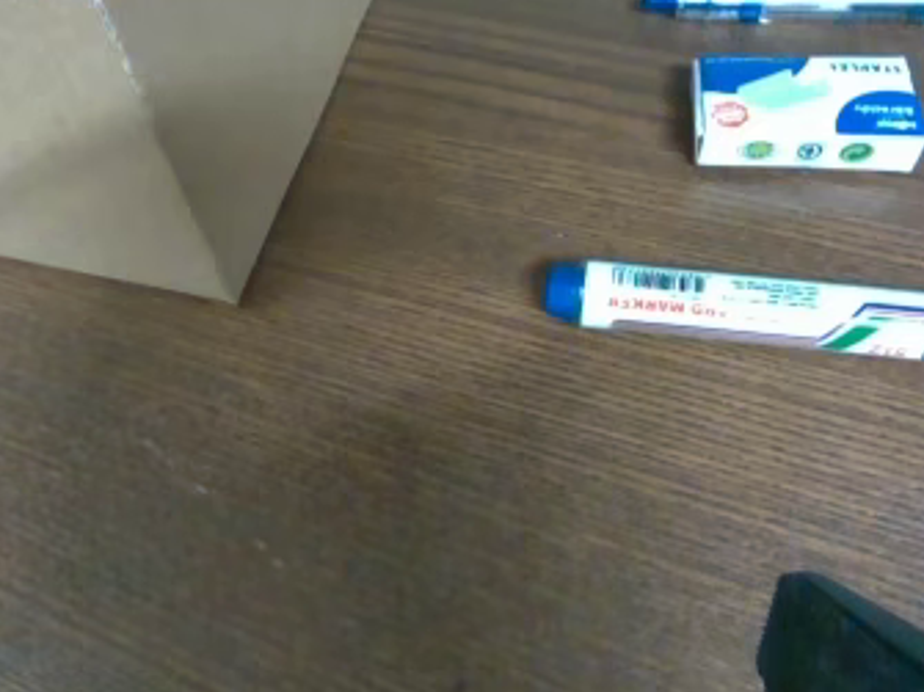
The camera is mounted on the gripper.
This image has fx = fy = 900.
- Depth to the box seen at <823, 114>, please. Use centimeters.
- 22.3 cm.
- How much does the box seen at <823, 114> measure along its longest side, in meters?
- 0.053 m.
